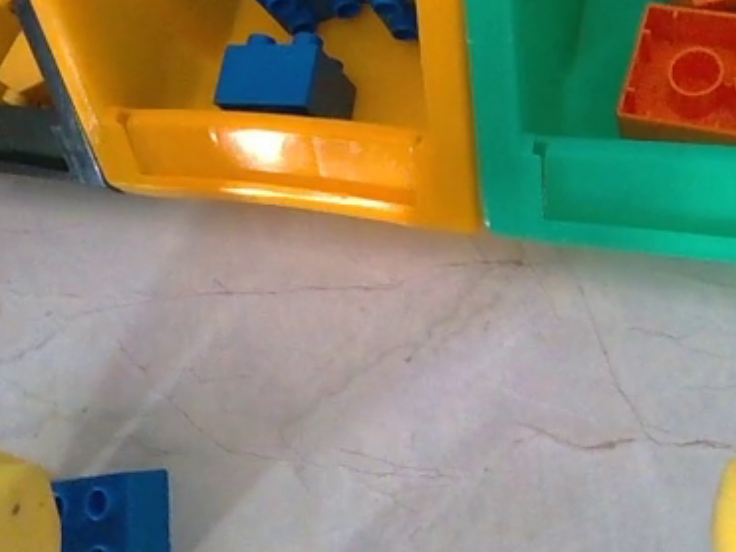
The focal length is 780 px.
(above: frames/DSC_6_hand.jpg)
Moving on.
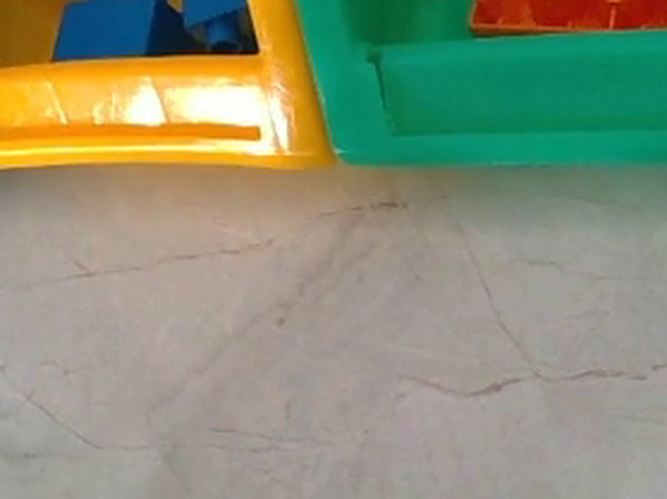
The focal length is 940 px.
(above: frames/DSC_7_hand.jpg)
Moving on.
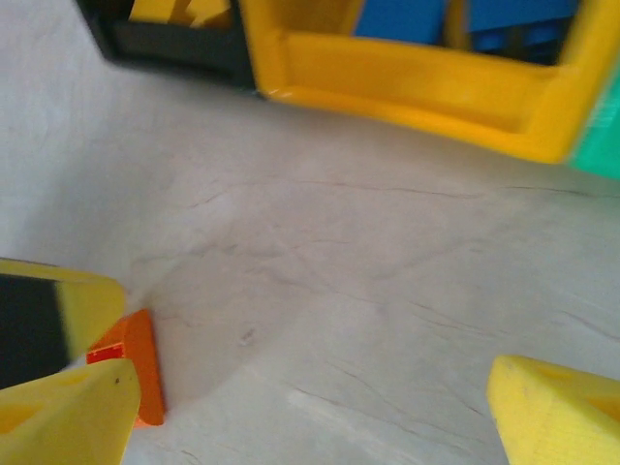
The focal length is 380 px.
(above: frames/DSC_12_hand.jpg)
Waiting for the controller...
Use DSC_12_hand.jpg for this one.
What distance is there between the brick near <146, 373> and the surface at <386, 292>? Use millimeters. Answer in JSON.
{"answer_mm": 139}
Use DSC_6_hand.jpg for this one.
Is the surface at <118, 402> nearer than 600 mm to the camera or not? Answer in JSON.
{"answer": true}
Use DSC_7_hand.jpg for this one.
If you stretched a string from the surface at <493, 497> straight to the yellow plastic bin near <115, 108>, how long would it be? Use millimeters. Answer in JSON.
{"answer_mm": 131}
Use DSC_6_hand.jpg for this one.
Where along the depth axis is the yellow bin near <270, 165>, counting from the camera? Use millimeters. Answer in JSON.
{"answer_mm": 212}
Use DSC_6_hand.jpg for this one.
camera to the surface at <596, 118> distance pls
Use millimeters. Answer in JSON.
{"answer_mm": 215}
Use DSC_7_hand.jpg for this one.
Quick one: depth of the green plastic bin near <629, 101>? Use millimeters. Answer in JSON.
{"answer_mm": 184}
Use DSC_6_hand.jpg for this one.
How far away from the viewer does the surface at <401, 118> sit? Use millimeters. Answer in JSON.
{"answer_mm": 238}
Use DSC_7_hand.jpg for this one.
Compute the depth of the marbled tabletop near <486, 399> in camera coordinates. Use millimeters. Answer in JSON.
{"answer_mm": 221}
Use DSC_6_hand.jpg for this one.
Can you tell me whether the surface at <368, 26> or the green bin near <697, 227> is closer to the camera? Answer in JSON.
{"answer": "green bin near <697, 227>"}
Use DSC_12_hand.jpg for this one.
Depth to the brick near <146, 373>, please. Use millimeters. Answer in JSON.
{"answer_mm": 209}
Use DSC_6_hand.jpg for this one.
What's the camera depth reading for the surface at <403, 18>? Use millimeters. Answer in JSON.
{"answer_mm": 228}
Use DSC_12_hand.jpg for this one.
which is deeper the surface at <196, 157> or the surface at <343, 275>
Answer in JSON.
{"answer": "surface at <196, 157>"}
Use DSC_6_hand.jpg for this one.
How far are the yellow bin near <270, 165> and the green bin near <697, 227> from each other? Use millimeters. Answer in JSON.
{"answer_mm": 109}
